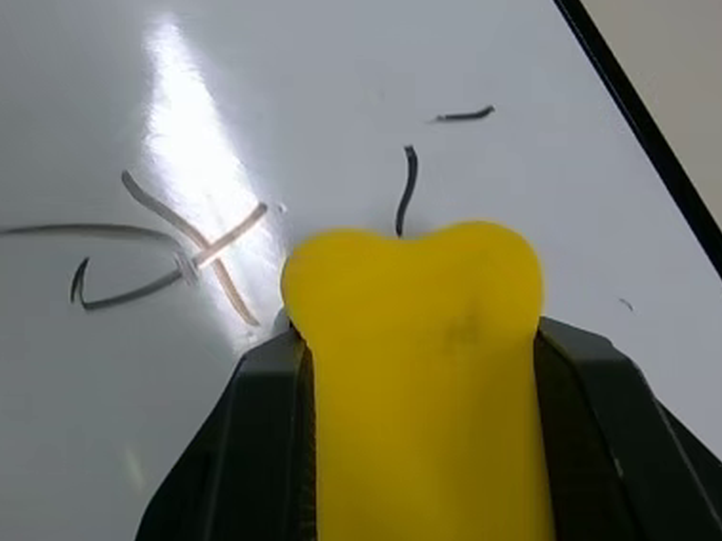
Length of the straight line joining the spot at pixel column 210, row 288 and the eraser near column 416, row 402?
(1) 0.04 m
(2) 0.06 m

1

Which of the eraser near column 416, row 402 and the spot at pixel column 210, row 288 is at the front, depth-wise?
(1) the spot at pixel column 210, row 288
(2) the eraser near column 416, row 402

2

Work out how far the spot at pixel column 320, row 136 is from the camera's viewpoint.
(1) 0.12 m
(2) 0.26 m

1

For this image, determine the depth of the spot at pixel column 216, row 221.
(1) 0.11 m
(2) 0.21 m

1

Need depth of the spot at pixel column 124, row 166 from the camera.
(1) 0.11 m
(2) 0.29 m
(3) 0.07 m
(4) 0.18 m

1

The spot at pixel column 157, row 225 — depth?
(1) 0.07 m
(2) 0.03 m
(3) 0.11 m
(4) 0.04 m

3

